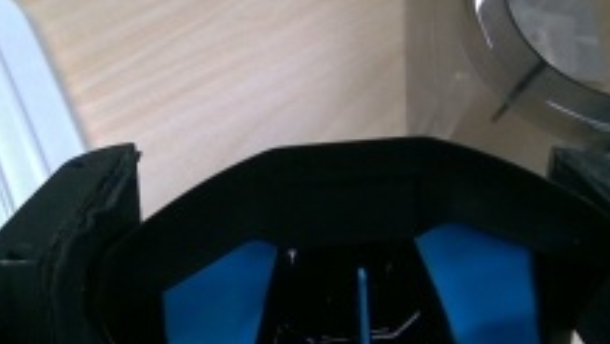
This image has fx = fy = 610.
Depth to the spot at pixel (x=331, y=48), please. Depth: 29.0 cm.
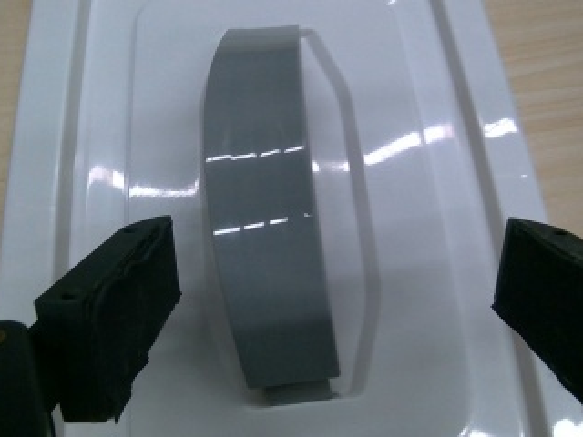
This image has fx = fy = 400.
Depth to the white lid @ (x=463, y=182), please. Depth: 13.8 cm.
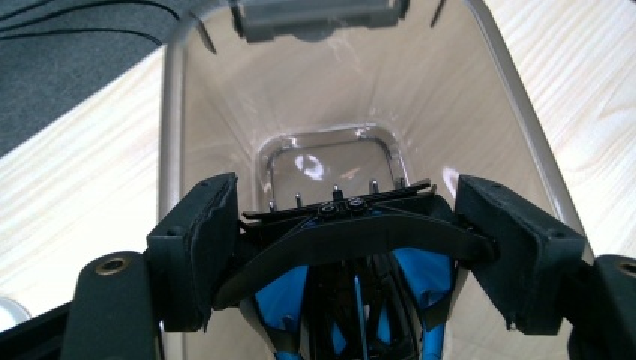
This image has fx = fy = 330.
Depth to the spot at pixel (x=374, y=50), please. Depth: 21.8 cm.
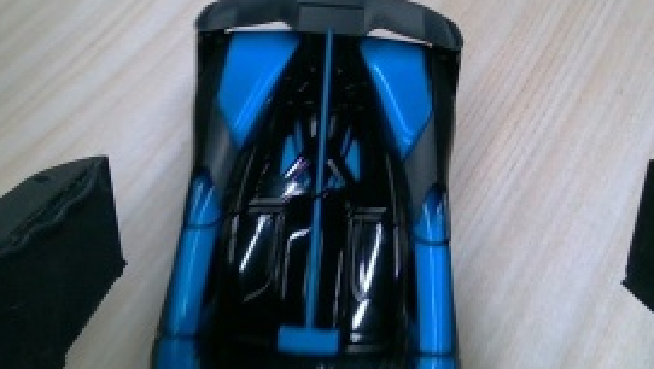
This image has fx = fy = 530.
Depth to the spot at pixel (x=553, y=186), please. Depth: 15.6 cm.
